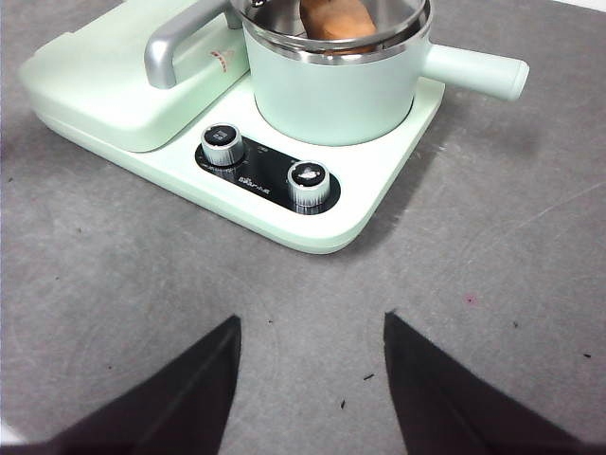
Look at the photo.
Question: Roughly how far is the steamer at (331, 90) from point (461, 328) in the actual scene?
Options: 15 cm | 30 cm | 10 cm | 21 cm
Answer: 21 cm

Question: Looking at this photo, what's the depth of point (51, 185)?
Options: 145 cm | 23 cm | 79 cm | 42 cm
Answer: 42 cm

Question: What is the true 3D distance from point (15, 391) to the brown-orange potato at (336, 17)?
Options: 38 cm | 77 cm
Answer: 38 cm

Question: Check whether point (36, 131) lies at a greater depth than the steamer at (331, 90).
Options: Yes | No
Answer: Yes

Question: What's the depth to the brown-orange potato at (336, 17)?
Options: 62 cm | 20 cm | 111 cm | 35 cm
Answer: 35 cm

